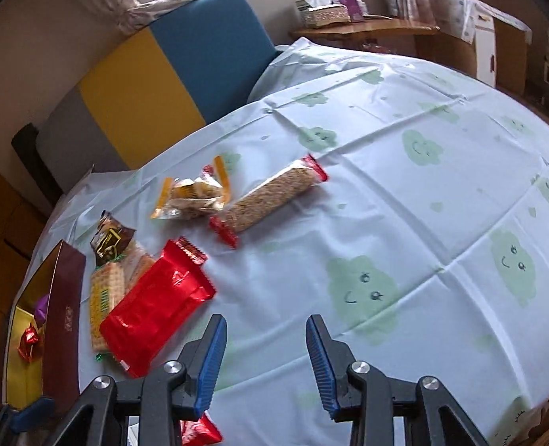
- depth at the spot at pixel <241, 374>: 6 in
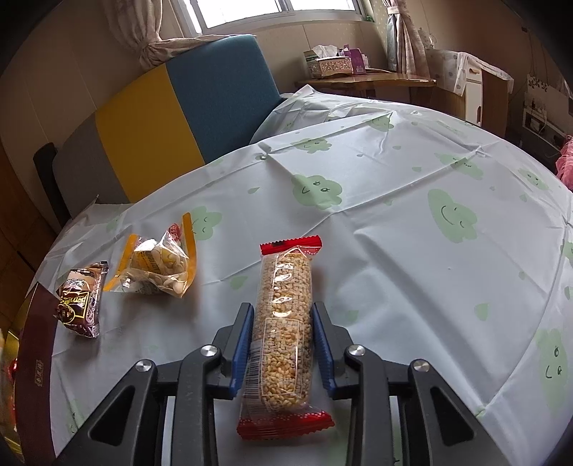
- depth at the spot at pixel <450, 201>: 6 in
